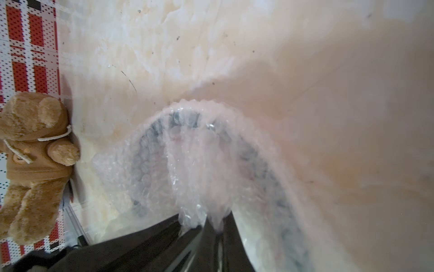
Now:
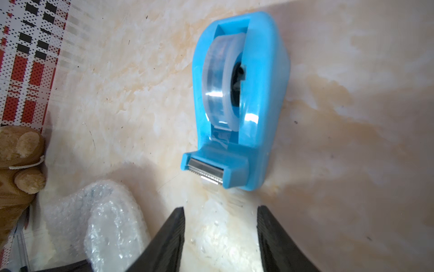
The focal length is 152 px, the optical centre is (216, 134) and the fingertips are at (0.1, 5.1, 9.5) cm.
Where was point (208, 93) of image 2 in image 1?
out of view
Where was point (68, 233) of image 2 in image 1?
[130, 186]
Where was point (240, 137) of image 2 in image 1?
out of view
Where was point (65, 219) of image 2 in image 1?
[123, 168]
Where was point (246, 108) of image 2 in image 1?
out of view
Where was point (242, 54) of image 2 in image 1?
out of view
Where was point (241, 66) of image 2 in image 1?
out of view
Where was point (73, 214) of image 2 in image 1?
[132, 162]
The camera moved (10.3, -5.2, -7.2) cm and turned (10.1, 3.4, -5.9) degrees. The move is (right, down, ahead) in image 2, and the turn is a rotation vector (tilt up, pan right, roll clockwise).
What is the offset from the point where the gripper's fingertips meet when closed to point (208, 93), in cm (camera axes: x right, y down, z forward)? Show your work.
In image 1: out of view, so can't triangulate
Depth ≈ 8.7 cm
Right of the camera = (x - centre x) × depth / focal length = (208 - 216) × 8.7 / 152 = -0.5 cm
Down from the camera = (y - centre y) × depth / focal length = (93 - 134) × 8.7 / 152 = -2.3 cm
From the fingertips = (right, down, depth) - fingertips = (-0.5, -2.3, 8.7) - (0.1, 5.1, 9.5) = (-0.6, -7.4, -0.8) cm
Is that point where the fingertips would close? no
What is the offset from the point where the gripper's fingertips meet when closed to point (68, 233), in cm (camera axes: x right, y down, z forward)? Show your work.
In image 1: (130, 186)
Lens distortion: small
Corrected for the turn = (130, 186) rotated by (-10.1, -3.4, 5.9) degrees = (103, 210)
Shift in x = 103 - 68 = 35 px
Pixels from centre = 103 - 216 = -113 px
Depth = (focal length × move right - pixels from centre × move ahead) / shift = (152 × 10.3 - (-113) × (-7.2)) / 35 = (1565.6 - 813.6) / 35 = 752 / 35 = 21.5 cm
Right of the camera ≈ -21.1 cm
Down from the camera ≈ 13.0 cm
From the fingertips = (right, down, depth) - fingertips = (-21.1, 13.0, 21.5) - (0.1, 5.1, 9.5) = (-21.2, 7.9, 12.0) cm
Is that point where the fingertips would close? no
